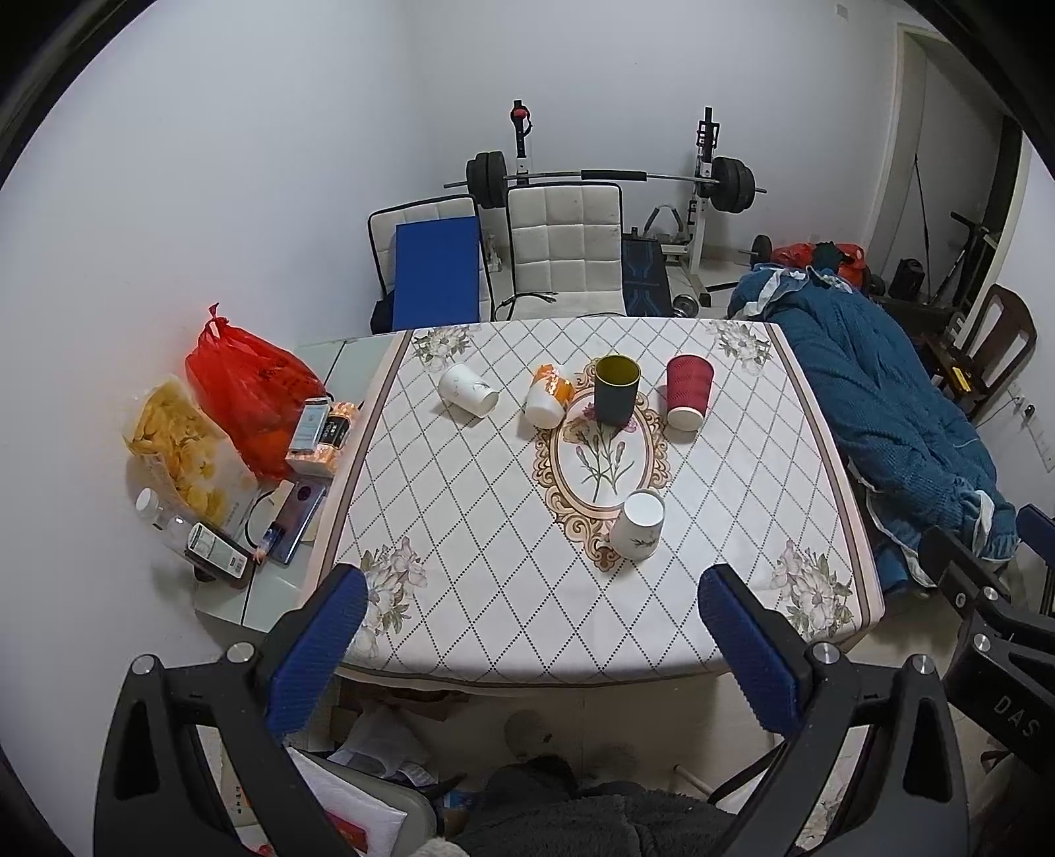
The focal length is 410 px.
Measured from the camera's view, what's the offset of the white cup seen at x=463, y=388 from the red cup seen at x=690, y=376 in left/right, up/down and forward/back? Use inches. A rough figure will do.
Left by 15 inches, down by 1 inch, forward by 2 inches.
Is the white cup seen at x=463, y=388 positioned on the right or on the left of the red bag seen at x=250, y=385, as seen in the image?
Right.
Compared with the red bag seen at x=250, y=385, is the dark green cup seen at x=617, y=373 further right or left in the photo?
Right.
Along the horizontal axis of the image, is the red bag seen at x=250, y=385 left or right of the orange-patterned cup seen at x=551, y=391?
Left.
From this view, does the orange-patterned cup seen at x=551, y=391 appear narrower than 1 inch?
No.
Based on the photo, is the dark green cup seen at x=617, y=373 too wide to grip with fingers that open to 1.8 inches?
Yes.
